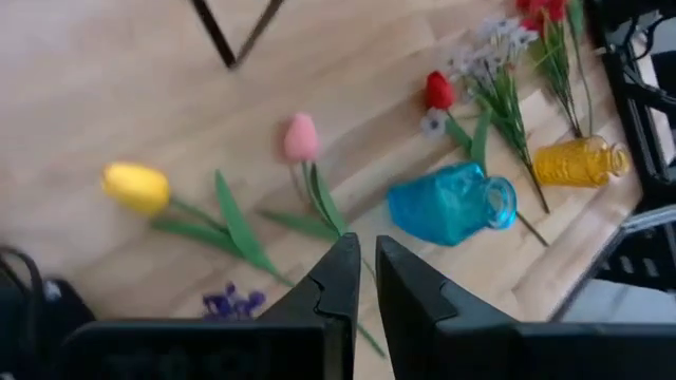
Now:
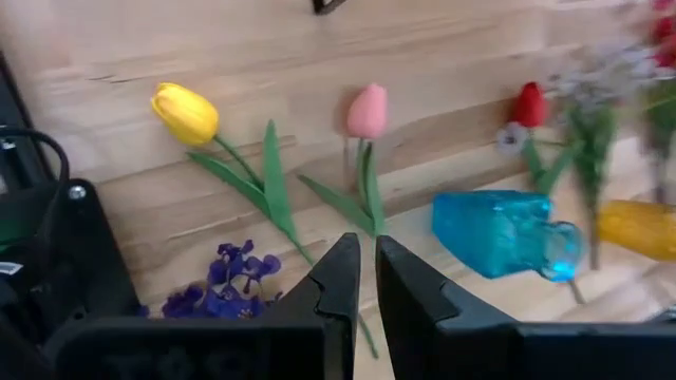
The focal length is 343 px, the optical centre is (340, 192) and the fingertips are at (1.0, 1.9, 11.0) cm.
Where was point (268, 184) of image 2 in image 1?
[232, 228]
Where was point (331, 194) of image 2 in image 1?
[293, 220]
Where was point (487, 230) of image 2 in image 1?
[437, 206]
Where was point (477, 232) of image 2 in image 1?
[430, 211]
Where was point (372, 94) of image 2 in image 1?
[300, 122]
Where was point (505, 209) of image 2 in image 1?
[444, 182]
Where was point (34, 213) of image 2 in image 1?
[12, 325]
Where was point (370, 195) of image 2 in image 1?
[328, 210]
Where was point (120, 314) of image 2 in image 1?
out of view
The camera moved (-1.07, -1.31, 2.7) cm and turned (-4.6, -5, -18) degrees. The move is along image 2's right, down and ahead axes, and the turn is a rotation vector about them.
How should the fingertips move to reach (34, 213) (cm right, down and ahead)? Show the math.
Match in image 1: (12, 325)
Lens distortion: small
Without the rotation = (12, 325) rotated by (4.6, 5, 18) degrees = (51, 193)
Shift in y = 193 - 213 = -20 px
Pixels from centre = 193 - 192 = 1 px
Depth = (focal length * move down - pixels from centre * move ahead) / shift = (343 * (-1.31) - 1 * 2.7) / (-20) = (-449.33 - 2.7) / (-20) = -452.03 / (-20) = 22.6 cm
Right of the camera ~ -20.5 cm
Down from the camera ~ 1.4 cm
From the fingertips = (right, down, depth) - fingertips = (-20.5, 1.4, 22.6) - (1.0, 1.9, 11.0) = (-21.5, -0.5, 11.6) cm
Between the fingers? no
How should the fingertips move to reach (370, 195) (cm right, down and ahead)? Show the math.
Match in image 1: (328, 210)
Lens distortion: small
Without the rotation = (328, 210) rotated by (4.6, 5, 18) degrees = (357, 183)
Shift in x = 357 - 370 = -13 px
Pixels from centre = 357 - 340 = 17 px
Depth = (focal length * move right - pixels from centre * move ahead) / shift = (343 * (-1.07) - 17 * 2.7) / (-13) = (-367.01 - 45.9) / (-13) = -412.91 / (-13) = 31.8 cm
Right of the camera = (x - centre x) * depth / focal length = (370 - 340) * 31.8 / 343 = 2.8 cm
Down from the camera = (y - centre y) * depth / focal length = (195 - 192) * 31.8 / 343 = 0.3 cm
From the fingertips = (right, down, depth) - fingertips = (2.8, 0.3, 31.8) - (1.0, 1.9, 11.0) = (1.8, -1.6, 20.8) cm
Between the fingers? no
